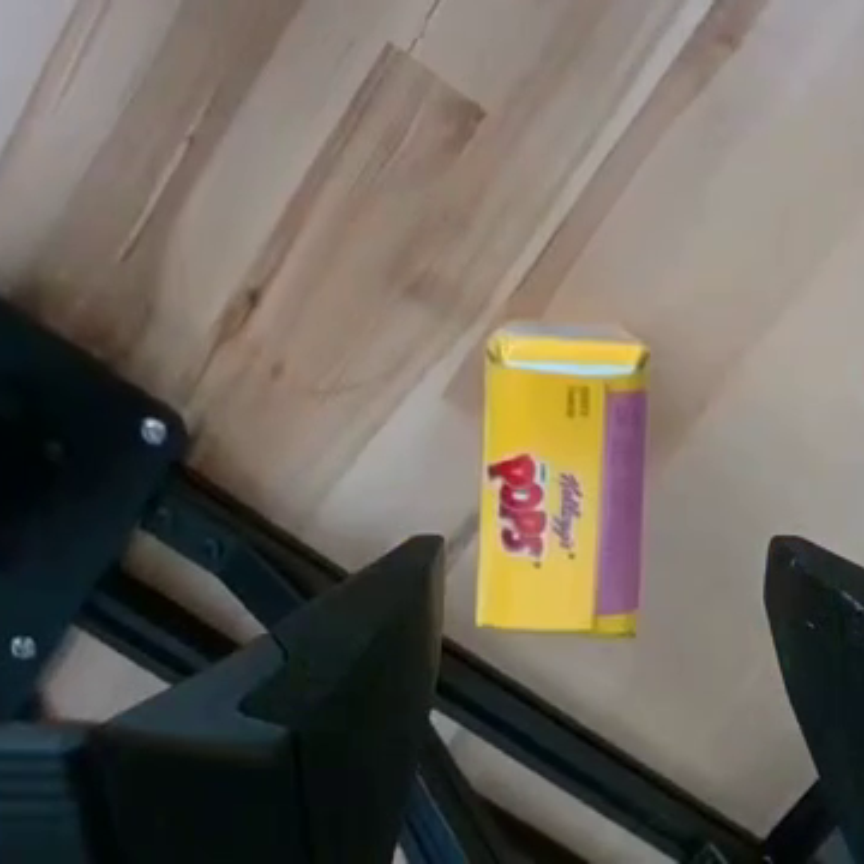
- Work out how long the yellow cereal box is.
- ~7.2cm
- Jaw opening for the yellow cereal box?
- ~3.7cm
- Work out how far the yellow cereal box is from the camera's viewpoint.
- ~18.0cm
